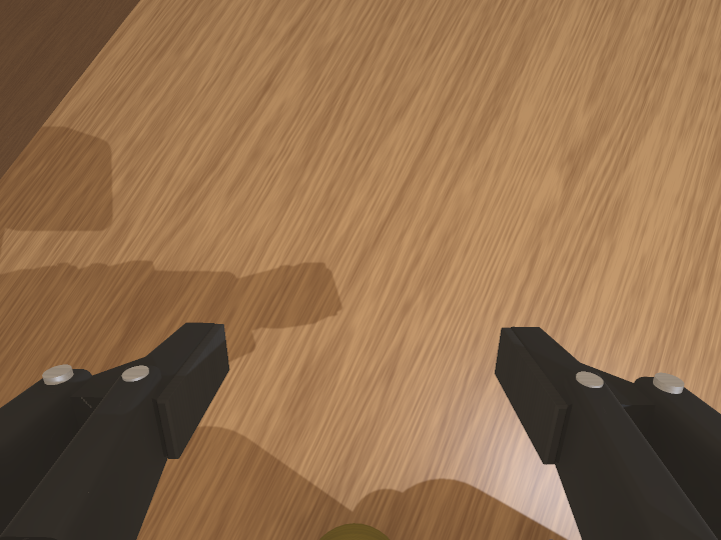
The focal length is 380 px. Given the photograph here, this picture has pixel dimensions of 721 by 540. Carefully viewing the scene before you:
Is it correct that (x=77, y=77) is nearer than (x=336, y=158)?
No

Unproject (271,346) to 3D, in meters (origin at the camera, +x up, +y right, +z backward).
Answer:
(-0.041, -0.047, -0.205)

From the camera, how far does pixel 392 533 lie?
18.3cm

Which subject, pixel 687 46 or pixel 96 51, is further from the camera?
pixel 96 51

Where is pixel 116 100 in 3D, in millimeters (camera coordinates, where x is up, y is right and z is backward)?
(107, -153, -242)

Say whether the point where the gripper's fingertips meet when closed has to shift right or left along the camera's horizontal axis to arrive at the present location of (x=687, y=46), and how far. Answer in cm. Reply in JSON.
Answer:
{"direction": "right", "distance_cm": 21.4}

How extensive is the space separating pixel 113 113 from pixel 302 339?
18.5 cm

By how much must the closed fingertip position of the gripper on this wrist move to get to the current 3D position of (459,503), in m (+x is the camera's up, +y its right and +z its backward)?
(-0.092, 0.047, -0.084)

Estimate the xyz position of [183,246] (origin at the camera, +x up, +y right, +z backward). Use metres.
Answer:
(0.013, -0.100, -0.218)

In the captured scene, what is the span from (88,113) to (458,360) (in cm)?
26.7

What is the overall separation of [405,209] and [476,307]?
68mm

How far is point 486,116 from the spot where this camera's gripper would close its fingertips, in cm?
19.6

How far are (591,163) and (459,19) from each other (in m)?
0.129

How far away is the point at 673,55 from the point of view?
250 millimetres

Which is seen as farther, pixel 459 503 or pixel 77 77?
pixel 77 77

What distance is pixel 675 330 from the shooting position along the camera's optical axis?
20.7 cm

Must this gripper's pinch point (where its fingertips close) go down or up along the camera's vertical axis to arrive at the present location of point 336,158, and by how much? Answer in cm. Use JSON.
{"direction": "up", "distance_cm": 8.8}

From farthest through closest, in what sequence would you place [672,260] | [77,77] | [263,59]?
[77,77]
[263,59]
[672,260]

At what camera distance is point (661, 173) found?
23.0 centimetres

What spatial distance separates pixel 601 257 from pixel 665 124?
0.329 feet

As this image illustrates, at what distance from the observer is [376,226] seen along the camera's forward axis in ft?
0.726

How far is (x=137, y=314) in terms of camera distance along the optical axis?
0.685 ft

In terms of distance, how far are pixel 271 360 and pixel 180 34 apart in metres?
0.222

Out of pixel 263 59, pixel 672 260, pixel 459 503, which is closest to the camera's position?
pixel 459 503

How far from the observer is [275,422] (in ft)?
0.641

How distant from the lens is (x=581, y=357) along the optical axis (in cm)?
20.3

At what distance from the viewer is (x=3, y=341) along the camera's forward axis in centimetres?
20.5
